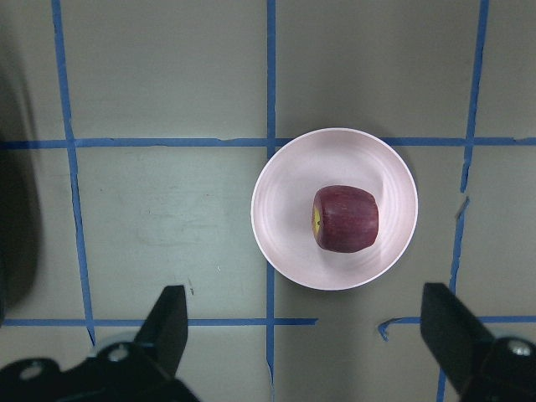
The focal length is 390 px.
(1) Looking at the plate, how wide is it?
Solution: 7.7 inches
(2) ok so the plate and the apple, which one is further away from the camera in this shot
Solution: the plate
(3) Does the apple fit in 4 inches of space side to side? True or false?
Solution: true
